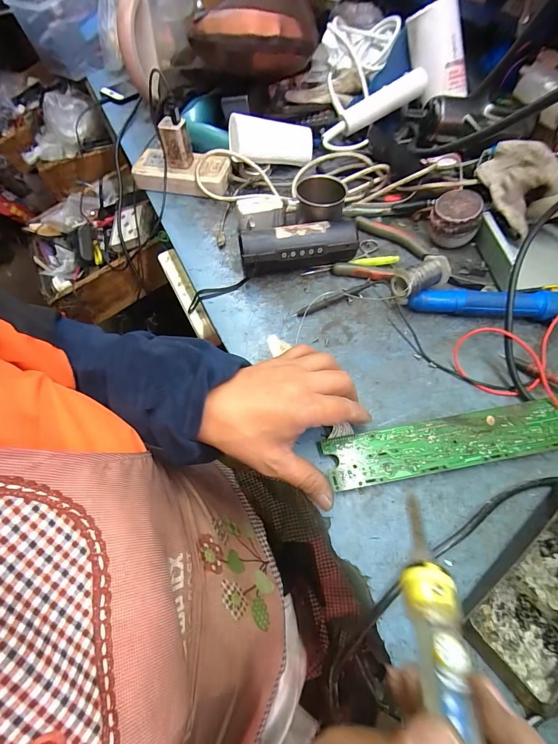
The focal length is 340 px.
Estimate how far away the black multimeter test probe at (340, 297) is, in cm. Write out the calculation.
Endpoints: (296, 314), (375, 283)
True span ≈ 10.7 cm
Span in pixels = sqrt((375 - 296)^2 + (314 - 283)^2) = 85 px
Distance = focal length * true span / span in pixels = 340 * 10.7 / 85 = 42.8 cm
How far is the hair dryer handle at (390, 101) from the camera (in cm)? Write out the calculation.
Endpoints: (345, 123), (427, 77)
True span ≈ 15.0 cm
Span in pixels = sqrt((427 - 345)^2 + (123 - 77)^2) = 94 px
Distance = focal length * true span / span in pixels = 340 * 15.0 / 94 = 54.3 cm
